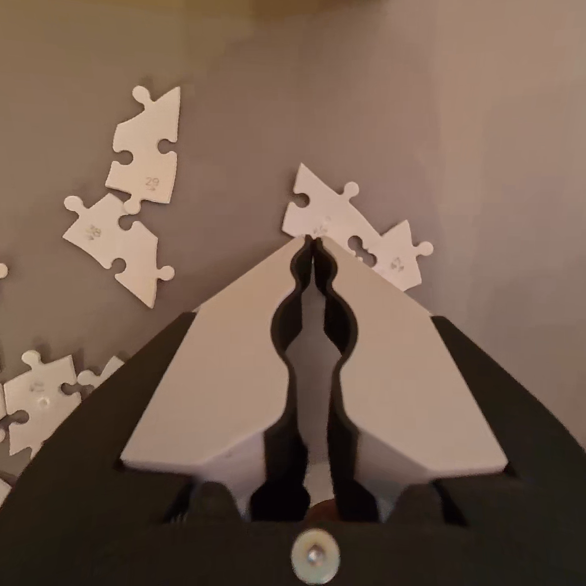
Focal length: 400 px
[INFO] which nearer pixel (397, 302) vs pixel (101, 236): Pixel (397, 302).
[INFO] pixel (397, 302) to pixel (79, 310) dist: 5 inches.
[INFO] d(pixel (165, 45), pixel (101, 236)): 3 inches.
[INFO] depth of pixel (194, 134): 6 inches.
[INFO] distance to pixel (79, 310) minus distance to pixel (536, 547): 4 inches.
[INFO] distance camera to pixel (108, 135): 6 inches.
[INFO] direct distance pixel (108, 135)–pixel (536, 547): 7 inches.
[INFO] camera-to-pixel (165, 45) distance: 6 inches.
